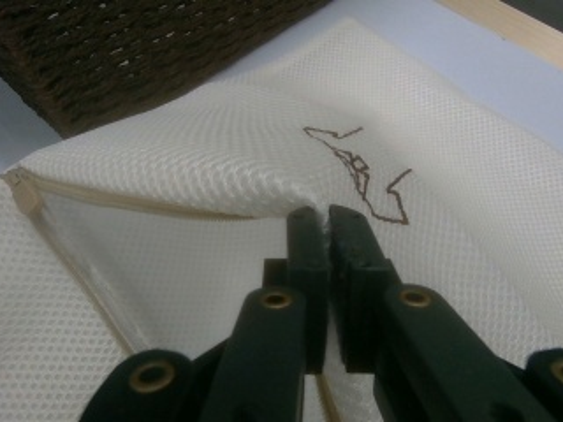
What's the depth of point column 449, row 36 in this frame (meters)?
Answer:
About 0.337 m.
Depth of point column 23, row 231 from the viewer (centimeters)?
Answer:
15.2 cm, roughly.
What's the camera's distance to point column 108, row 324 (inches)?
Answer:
About 5.9 in.
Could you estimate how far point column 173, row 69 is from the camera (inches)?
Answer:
I'd estimate 10.3 in.
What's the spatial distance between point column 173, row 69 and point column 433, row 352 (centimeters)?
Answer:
Estimated: 25.6 cm.
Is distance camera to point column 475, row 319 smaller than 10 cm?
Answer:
no
